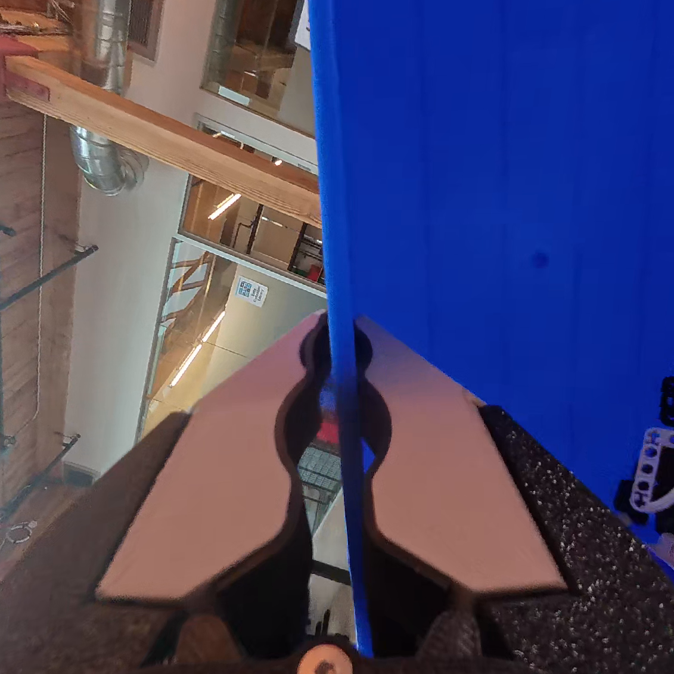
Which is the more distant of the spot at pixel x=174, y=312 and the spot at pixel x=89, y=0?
spot at pixel x=174, y=312

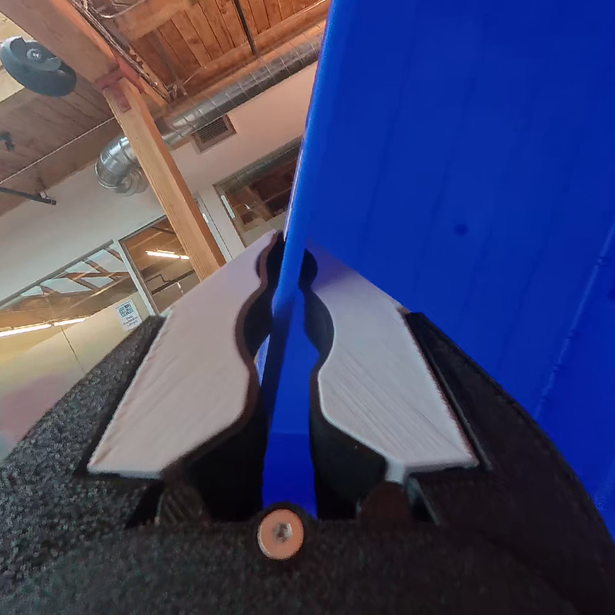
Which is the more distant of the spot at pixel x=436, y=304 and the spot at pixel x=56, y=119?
spot at pixel x=56, y=119

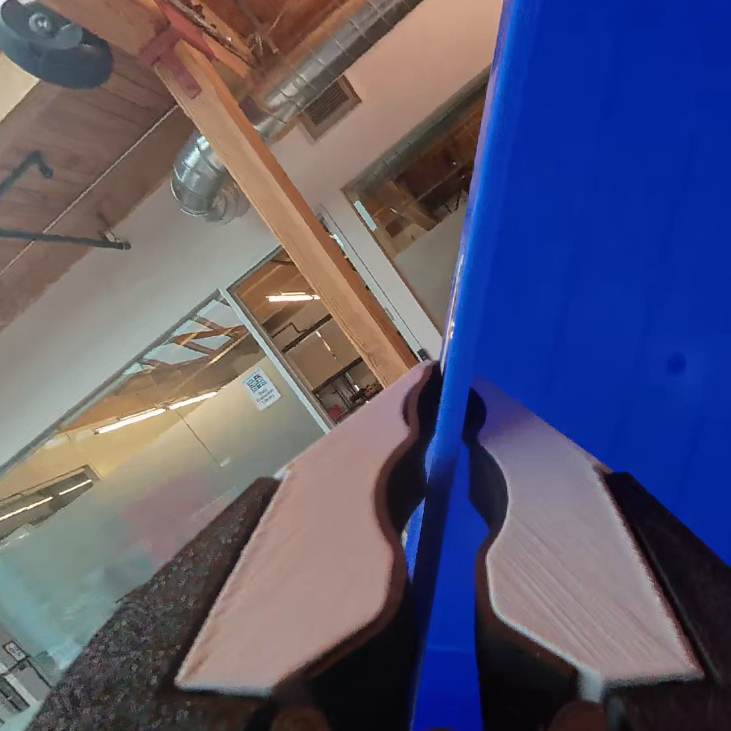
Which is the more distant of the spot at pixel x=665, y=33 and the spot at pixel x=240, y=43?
spot at pixel x=240, y=43

